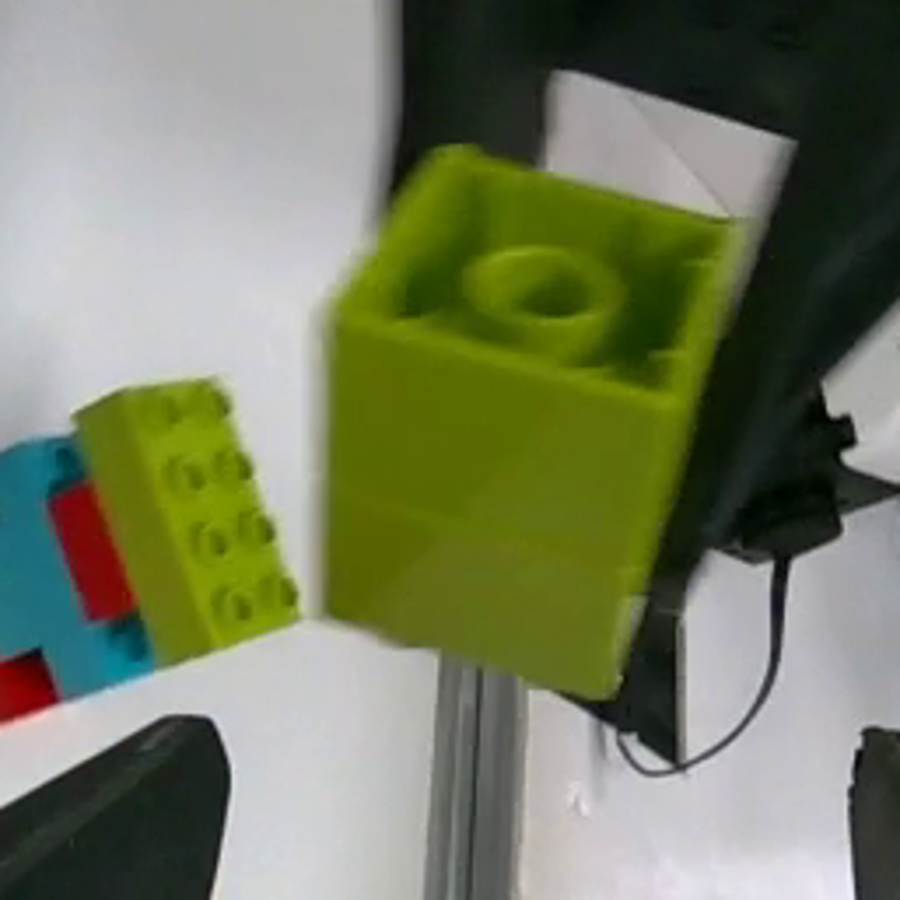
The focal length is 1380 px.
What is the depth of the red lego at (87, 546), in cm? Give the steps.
Physical size ≈ 3.3 cm
Edge pixels: (66, 488), (115, 619)
Apparent size = √((115 − 66)² + (619 − 488)²) = 140 px
Depth = focal length × physical size ÷ apparent size = 1380 × 3.3 ÷ 140 = 32.5 cm
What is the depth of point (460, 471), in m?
0.12
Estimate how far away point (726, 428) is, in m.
0.15
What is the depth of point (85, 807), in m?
0.11
